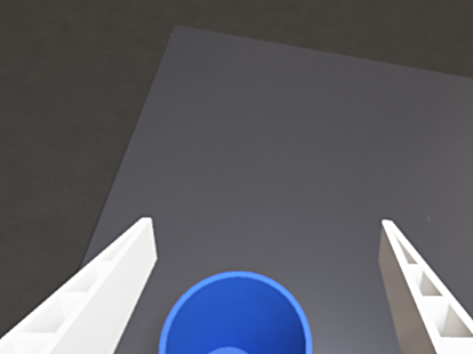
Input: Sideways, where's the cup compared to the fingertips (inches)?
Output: left: 1.4
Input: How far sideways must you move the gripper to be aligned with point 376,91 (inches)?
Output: right: 4.3
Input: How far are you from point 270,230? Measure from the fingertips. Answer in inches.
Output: 9.6
